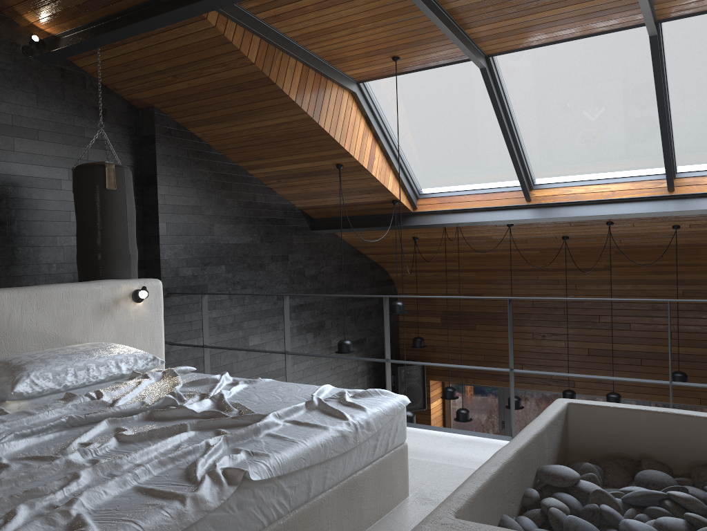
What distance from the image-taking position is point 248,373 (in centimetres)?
664

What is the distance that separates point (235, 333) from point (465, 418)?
2692mm

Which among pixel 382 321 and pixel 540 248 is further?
pixel 382 321

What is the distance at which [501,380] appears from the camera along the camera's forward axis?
8759 millimetres

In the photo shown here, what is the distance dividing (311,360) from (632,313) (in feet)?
13.6

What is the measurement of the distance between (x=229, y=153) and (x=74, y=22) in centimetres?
202

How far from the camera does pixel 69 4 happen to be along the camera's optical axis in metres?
4.39

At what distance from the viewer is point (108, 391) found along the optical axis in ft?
8.98

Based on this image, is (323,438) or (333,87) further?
(333,87)

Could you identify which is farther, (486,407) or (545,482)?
(486,407)

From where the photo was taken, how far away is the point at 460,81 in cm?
566

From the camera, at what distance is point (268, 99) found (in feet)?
17.0

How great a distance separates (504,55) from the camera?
17.4 ft

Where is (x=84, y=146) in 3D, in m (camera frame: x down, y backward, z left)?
(-1.00, -5.21, 2.29)

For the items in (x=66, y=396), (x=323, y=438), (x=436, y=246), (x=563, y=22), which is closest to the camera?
(x=323, y=438)

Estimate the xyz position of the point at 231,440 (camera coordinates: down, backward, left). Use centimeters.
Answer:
(57, -198, 39)

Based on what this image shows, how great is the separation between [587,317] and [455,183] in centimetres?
288

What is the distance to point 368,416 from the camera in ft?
7.63

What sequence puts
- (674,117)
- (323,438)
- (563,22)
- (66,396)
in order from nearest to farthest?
(323,438), (66,396), (563,22), (674,117)

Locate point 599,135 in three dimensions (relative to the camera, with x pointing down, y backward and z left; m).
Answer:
(-1.18, -5.64, -2.27)

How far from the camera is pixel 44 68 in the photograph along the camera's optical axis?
4.91 meters

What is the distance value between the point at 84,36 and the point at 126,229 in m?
1.50

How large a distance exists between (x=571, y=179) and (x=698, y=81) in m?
1.49
